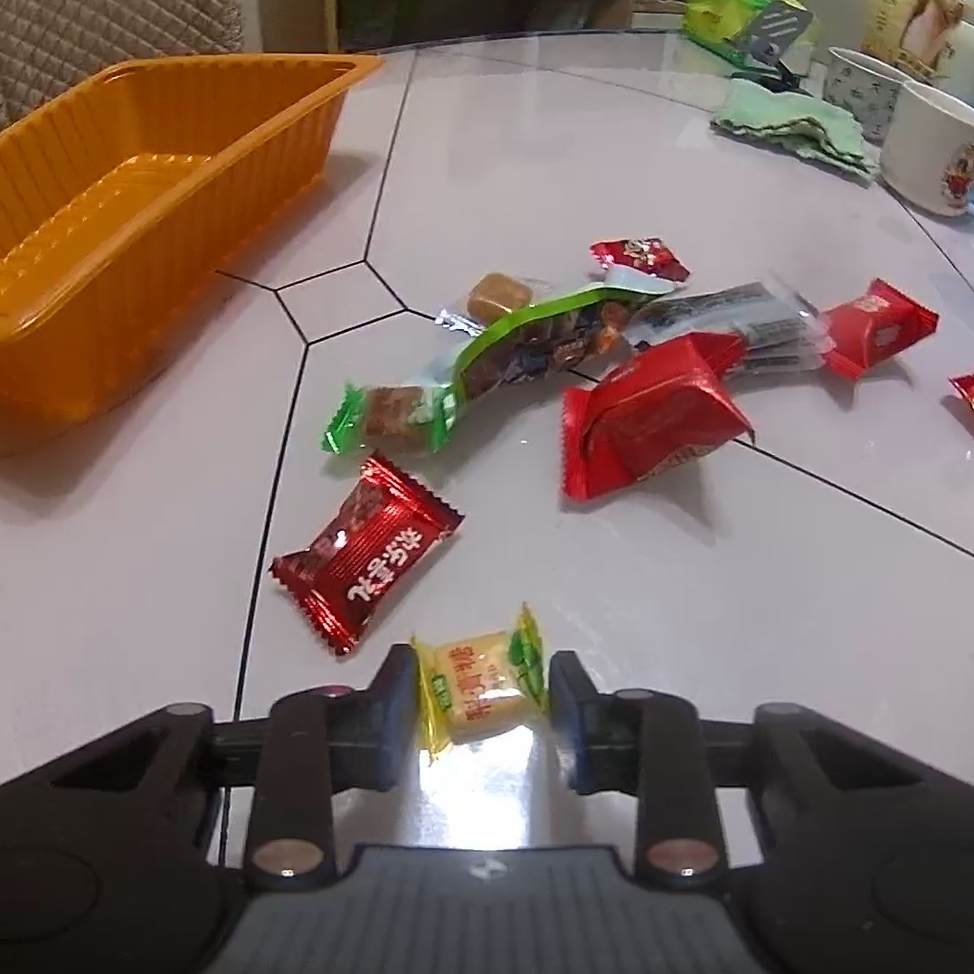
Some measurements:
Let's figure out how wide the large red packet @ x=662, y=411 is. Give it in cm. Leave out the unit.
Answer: 3.6
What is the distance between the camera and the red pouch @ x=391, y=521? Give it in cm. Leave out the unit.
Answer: 19.4
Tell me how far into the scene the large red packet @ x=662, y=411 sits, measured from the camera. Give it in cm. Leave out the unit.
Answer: 19.9
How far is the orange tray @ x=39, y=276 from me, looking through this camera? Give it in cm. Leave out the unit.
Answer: 29.4
